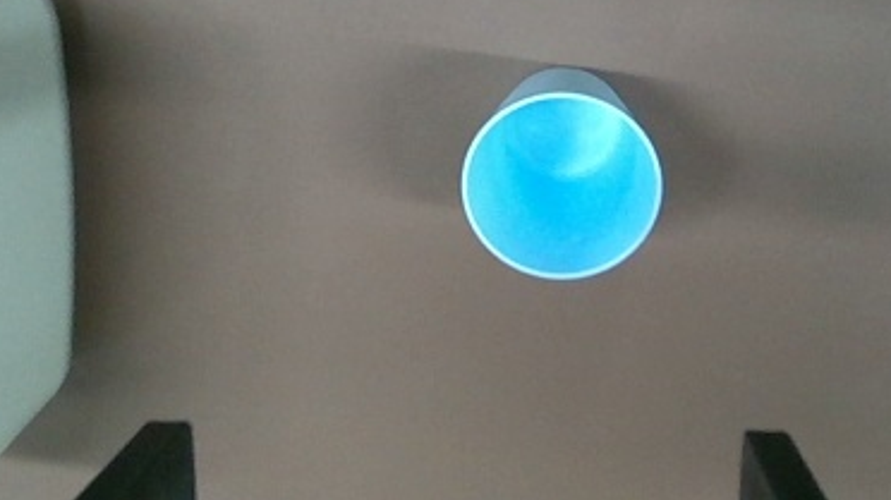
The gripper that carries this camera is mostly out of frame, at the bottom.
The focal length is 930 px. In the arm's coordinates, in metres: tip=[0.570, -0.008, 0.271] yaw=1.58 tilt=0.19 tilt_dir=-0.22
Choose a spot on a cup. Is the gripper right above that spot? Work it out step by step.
Cup: pixel (559, 173)
Spot straight below the gripper: (530, 103)
Gap right in the picture ≈ 0.013 m
Gap up in the picture ≈ -0.035 m
Picture right, in the arm's axes = (cos(yaw), sin(yaw)) = (cos(1.58), sin(1.58)) = (-0.009, 1.000)
Picture up, in the arm's axes = (-sin(yaw), cos(yaw)) = (-1.000, -0.009)
Move = gap right * picture right + gap up * picture up = 0.013 * (-0.009, 1.000) + (-0.035) * (-1.000, -0.009) = (0.035, 0.013) m
New position = tip + move = (0.570, -0.008) + (0.035, 0.013) = (0.605, 0.005) m
Length of the move = sqrt(0.035^2 + 0.013^2) = 0.037 m
Lined up (within 0.02 m)? 0.037 >= 0.02, so no
